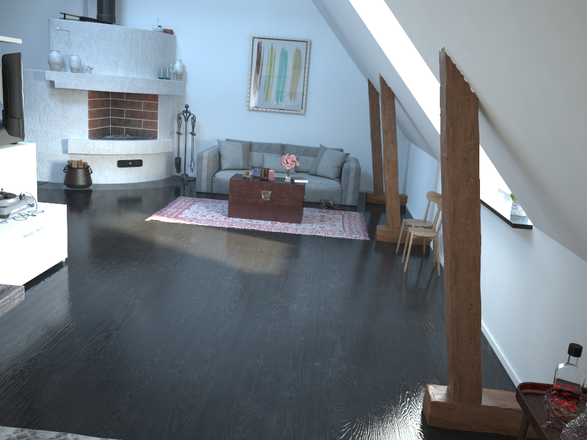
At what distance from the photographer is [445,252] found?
8.91ft

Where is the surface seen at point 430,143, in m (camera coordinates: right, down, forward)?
(1.45, -0.82, 5.79)

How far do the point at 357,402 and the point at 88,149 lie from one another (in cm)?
639

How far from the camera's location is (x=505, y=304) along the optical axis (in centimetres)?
362

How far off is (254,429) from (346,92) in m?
7.09

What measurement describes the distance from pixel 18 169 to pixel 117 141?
3201 millimetres

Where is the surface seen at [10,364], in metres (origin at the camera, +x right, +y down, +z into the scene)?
(-1.58, 0.81, 3.11)

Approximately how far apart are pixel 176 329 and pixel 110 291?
33.2 inches

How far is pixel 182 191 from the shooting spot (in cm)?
821

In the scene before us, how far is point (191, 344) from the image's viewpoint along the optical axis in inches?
138

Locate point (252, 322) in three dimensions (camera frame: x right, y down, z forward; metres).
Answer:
(-0.29, 0.72, 3.89)

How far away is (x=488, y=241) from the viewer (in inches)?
162

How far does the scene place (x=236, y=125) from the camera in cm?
924

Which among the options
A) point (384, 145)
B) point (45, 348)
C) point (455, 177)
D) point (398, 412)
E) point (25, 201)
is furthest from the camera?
point (384, 145)

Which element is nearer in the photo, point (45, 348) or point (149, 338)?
point (45, 348)

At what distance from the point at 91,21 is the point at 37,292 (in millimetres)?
5087

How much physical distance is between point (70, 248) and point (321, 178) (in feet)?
13.4

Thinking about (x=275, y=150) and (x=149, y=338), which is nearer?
(x=149, y=338)

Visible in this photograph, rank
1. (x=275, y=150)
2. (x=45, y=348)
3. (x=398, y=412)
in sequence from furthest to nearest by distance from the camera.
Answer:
(x=275, y=150) → (x=45, y=348) → (x=398, y=412)

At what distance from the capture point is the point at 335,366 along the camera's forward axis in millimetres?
3363

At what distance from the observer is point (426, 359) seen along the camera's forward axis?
3.54m

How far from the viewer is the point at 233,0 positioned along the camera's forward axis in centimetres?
878
